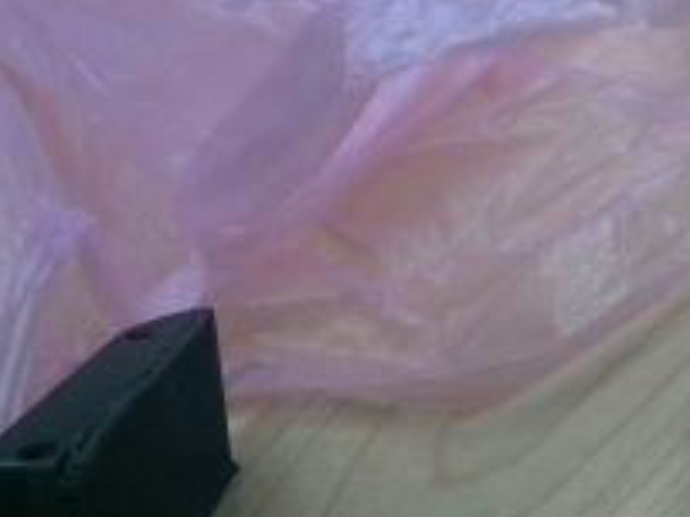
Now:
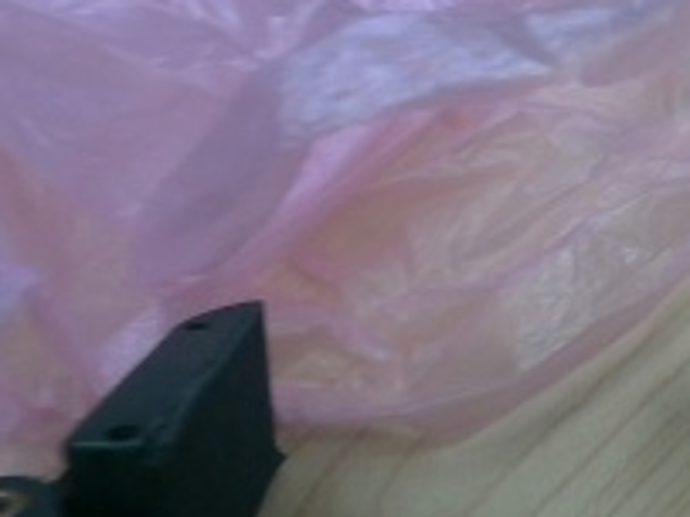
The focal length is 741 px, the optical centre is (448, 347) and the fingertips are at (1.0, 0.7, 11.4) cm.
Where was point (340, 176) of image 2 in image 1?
[380, 136]
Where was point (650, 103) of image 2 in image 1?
out of view
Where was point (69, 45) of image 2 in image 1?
out of view
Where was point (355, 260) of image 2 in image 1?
[390, 223]
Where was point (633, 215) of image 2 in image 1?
[673, 186]
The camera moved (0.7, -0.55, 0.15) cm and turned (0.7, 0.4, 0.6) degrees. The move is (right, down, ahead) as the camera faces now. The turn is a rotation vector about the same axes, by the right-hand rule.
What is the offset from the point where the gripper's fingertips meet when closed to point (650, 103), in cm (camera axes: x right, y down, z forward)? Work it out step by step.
Match in image 1: out of view, so can't triangulate
Estimated depth ≈ 13.8 cm
Right of the camera = (x - centre x) * depth / focal length = (650 - 448) * 13.8 / 741 = 3.8 cm
Down from the camera = (y - centre y) * depth / focal length = (103 - 347) * 13.8 / 741 = -4.5 cm
From the fingertips = (right, down, depth) - fingertips = (3.8, -4.5, 13.8) - (1.0, 0.7, 11.4) = (2.8, -5.2, 2.4) cm
Between the fingers? no
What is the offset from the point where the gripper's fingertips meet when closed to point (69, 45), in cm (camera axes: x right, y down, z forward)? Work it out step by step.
Match in image 1: out of view, so can't triangulate
Estimated depth ≈ 11.6 cm
Right of the camera = (x - centre x) * depth / focal length = (69 - 448) * 11.6 / 741 = -5.9 cm
Down from the camera = (y - centre y) * depth / focal length = (45 - 347) * 11.6 / 741 = -4.7 cm
From the fingertips = (right, down, depth) - fingertips = (-5.9, -4.7, 11.6) - (1.0, 0.7, 11.4) = (-6.9, -5.4, 0.2) cm
Between the fingers? no
